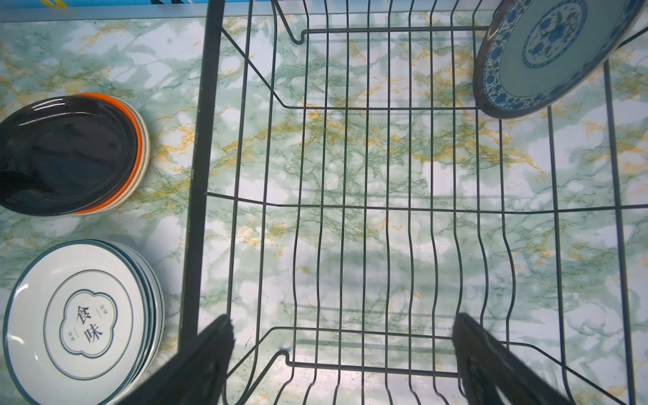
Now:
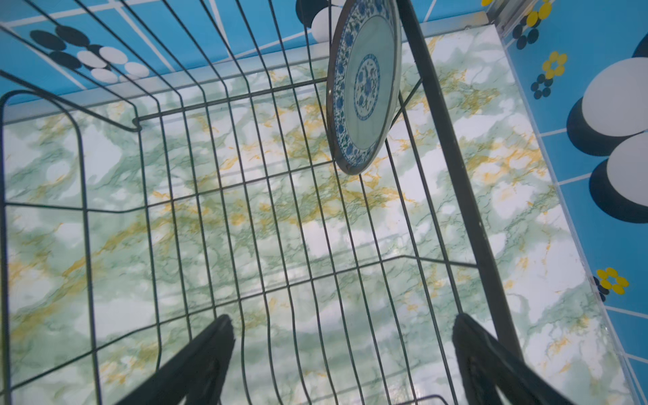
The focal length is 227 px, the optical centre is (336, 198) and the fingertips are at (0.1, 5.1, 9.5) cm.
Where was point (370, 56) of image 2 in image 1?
[572, 1]
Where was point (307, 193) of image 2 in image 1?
[436, 135]
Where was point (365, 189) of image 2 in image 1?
[493, 145]
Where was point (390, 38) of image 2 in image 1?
out of view
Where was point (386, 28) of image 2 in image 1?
out of view
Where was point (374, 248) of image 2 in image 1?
[491, 202]
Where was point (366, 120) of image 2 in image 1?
[539, 68]
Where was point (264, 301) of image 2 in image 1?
[379, 218]
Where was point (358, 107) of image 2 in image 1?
[530, 56]
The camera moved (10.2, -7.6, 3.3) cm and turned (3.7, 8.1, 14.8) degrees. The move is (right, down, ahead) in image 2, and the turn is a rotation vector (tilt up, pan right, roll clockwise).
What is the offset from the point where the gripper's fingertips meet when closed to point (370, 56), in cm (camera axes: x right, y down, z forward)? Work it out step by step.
In image 1: (572, 1)
Lens distortion: small
With the camera's turn undone = (572, 1) rotated by (-3.7, -8.1, -14.8) degrees = (459, 3)
Shift in x = 459 − 370 = 89 px
Pixels from centre = 459 − 336 = 123 px
Depth = (focal length × move right − pixels from centre × move ahead) / shift = (227 × 10.2 − 123 × 3.3) / 89 = (2315.4 − 405.9) / 89 = 1909.5 / 89 = 21.5 cm
Right of the camera ≈ 3.1 cm
Down from the camera ≈ -12.6 cm
From the fingertips = (right, down, depth) − fingertips = (3.1, -12.6, 21.5) − (0.1, 5.1, 9.5) = (3.0, -17.7, 12.0) cm
Between the fingers? no
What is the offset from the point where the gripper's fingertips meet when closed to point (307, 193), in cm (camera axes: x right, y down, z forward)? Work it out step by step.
In image 1: (436, 135)
Lens distortion: small
With the camera's turn undone = (436, 135) rotated by (-3.7, -8.1, -14.8) degrees = (383, 135)
Shift in x = 383 − 307 = 76 px
Pixels from centre = 383 − 336 = 47 px
Depth = (focal length × move right − pixels from centre × move ahead) / shift = (227 × 10.2 − 47 × 3.3) / 76 = (2315.4 − 155.1) / 76 = 2160.3 / 76 = 28.4 cm
Right of the camera = (x − centre x) × depth / focal length = (307 − 336) × 28.4 / 227 = -3.6 cm
Down from the camera = (y − centre y) × depth / focal length = (193 − 198) × 28.4 / 227 = -0.6 cm
From the fingertips = (right, down, depth) − fingertips = (-3.6, -0.6, 28.4) − (0.1, 5.1, 9.5) = (-3.7, -5.7, 18.9) cm
Between the fingers? no
